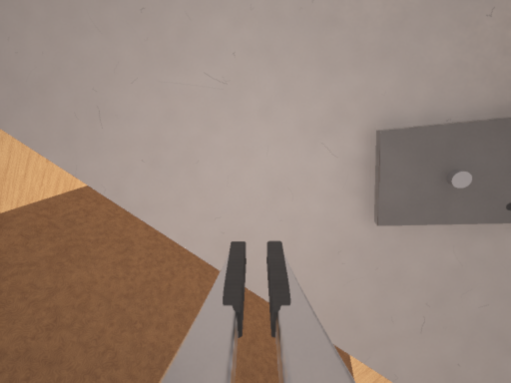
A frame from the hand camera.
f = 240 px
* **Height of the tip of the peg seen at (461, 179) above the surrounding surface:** 0.006 m
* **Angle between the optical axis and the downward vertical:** 21°
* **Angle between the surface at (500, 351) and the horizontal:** 0°
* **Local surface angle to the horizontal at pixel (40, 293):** 90°
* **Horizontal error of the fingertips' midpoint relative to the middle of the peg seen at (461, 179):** 0.123 m
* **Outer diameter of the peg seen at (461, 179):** 0.011 m
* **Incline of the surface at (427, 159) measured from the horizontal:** 0°
